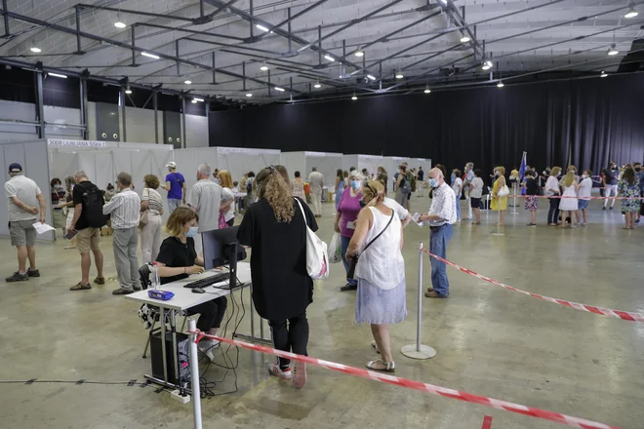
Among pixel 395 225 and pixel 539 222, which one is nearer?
pixel 395 225

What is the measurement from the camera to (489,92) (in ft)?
68.3

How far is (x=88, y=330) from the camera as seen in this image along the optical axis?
12.7 feet

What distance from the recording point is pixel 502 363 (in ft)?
10.4

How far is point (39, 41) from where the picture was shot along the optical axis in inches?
507

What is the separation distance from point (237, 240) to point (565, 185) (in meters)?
8.80

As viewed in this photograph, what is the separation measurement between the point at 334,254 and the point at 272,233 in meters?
1.57

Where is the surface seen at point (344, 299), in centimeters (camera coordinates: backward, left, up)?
(-471, -25, -92)

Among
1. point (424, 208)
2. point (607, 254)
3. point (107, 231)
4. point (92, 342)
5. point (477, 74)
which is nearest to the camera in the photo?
point (92, 342)

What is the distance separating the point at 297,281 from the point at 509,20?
42.9 feet

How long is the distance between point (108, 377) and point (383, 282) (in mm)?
1986

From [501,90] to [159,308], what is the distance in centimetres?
2109

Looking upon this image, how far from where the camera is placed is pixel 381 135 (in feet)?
77.3

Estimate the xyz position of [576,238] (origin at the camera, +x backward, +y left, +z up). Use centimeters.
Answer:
(-839, -487, -46)

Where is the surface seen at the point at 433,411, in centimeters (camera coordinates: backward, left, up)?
(-253, -64, -114)

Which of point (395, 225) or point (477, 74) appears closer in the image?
point (395, 225)

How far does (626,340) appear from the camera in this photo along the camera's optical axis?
11.6 feet

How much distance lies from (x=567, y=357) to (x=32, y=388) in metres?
3.73

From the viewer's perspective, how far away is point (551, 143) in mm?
20016

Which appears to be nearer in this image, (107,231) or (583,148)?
(107,231)

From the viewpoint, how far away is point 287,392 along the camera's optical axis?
9.09ft

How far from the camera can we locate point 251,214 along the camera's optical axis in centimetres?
254

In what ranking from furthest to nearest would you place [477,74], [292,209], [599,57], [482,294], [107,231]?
[477,74] → [599,57] → [107,231] → [482,294] → [292,209]
